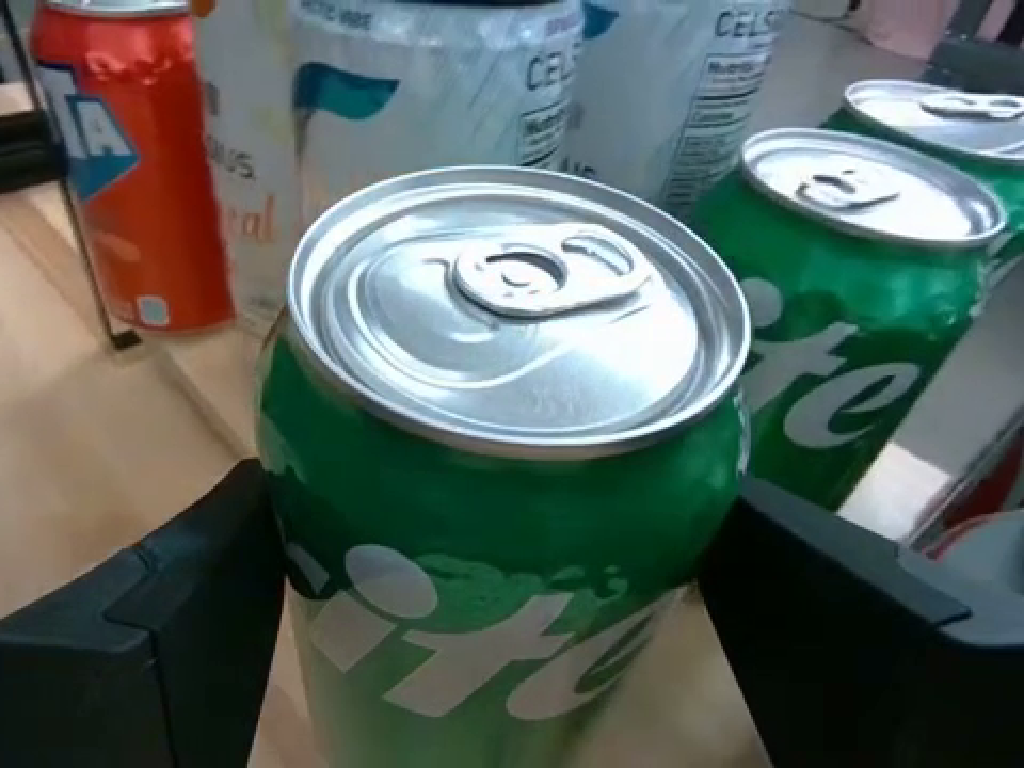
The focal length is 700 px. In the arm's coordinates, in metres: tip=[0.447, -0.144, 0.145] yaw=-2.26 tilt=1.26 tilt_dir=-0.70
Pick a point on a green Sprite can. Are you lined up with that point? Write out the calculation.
Green Sprite can: at (848, 225)
Where the gripper would land if lowered straight down: (510, 497)
Error right in the image: about 0.067 m
Error up in the image: about 0.049 m
Image right, in the arm's axes = (cos(yaw), sin(yaw)) = (cos(-2.26), sin(-2.26)) = (-0.636, -0.772)
Image up, in the arm's axes = (-sin(yaw), cos(yaw)) = (0.772, -0.636)
Move = error right * image right + error up * image up = 0.067 * (-0.636, -0.772) + 0.049 * (0.772, -0.636) = (-0.005, -0.083) m
Target = tip + move = (0.447, -0.144) + (-0.005, -0.083) = (0.442, -0.227) m
Length of the move = sqrt((-0.005)^2 + (-0.083)^2) = 0.083 m
Lined up (within 0.02 m)? 0.083 >= 0.02, so no
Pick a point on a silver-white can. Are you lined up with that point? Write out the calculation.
Silver-white can: at (432, 84)
Where the gripper would land if lowered straight down: (510, 497)
Error right in the image: about -0.014 m
Error up in the image: about 0.047 m
Image right, in the arm's axes = (cos(yaw), sin(yaw)) = (cos(-2.26), sin(-2.26)) = (-0.636, -0.772)
Image up, in the arm's axes = (-sin(yaw), cos(yaw)) = (0.772, -0.636)
Move = error right * image right + error up * image up = -0.014 * (-0.636, -0.772) + 0.047 * (0.772, -0.636) = (0.045, -0.019) m
Target = tip + move = (0.447, -0.144) + (0.045, -0.019) = (0.492, -0.163) m
Length of the move = sqrt(0.045^2 + (-0.019)^2) = 0.049 m
Lined up (within 0.02 m)? 0.049 >= 0.02, so no
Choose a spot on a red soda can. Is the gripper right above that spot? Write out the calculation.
Red soda can: at (118, 77)
Where the gripper would land if lowered straight down: (510, 497)
Error right in the image: about -0.108 m
Error up in the image: about 0.144 m
Image right, in the arm's axes = (cos(yaw), sin(yaw)) = (cos(-2.26), sin(-2.26)) = (-0.636, -0.772)
Image up, in the arm's axes = (-sin(yaw), cos(yaw)) = (0.772, -0.636)
Move = error right * image right + error up * image up = -0.108 * (-0.636, -0.772) + 0.144 * (0.772, -0.636) = (0.180, -0.008) m
Target = tip + move = (0.447, -0.144) + (0.180, -0.008) = (0.627, -0.152) m
Length of the move = sqrt(0.180^2 + (-0.008)^2) = 0.180 m
Lined up (within 0.02 m)? 0.180 >= 0.02, so no
